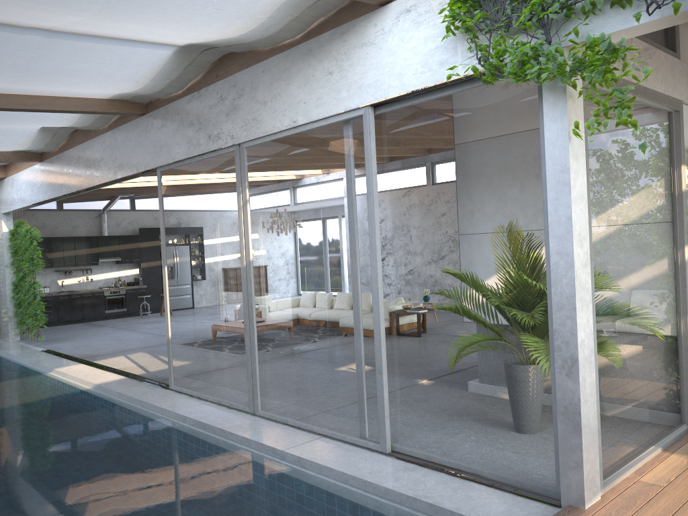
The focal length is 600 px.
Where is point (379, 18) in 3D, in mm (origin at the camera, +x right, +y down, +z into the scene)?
(270, -1802, 4484)

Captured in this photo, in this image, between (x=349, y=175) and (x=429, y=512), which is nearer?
(x=429, y=512)

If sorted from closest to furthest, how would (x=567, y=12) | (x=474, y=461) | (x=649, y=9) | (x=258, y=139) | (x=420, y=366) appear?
(x=649, y=9) < (x=567, y=12) < (x=474, y=461) < (x=420, y=366) < (x=258, y=139)

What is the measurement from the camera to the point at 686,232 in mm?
4841

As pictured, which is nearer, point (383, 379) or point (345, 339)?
point (383, 379)

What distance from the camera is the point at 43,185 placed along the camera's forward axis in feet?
34.6

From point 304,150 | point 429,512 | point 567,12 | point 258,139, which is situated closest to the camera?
point 567,12

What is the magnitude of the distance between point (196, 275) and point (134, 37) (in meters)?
2.59

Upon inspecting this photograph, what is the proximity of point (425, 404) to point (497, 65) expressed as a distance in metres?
2.45

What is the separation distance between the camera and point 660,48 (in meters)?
4.53

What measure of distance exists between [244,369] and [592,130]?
415 centimetres

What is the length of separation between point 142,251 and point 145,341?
6104 mm

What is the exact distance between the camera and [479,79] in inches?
157

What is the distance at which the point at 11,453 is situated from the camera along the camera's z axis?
539 cm

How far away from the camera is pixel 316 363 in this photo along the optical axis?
5.26 m

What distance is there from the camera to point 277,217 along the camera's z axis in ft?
18.3

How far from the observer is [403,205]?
4542mm

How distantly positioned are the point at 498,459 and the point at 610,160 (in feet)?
7.04

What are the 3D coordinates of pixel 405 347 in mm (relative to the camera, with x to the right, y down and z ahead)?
(475, 692, 4600)

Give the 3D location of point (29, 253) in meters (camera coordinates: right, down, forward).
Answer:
(-6.24, -0.09, 11.83)

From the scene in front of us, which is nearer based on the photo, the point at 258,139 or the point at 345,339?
the point at 345,339

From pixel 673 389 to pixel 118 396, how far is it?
605 cm

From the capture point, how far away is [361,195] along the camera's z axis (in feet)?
15.6
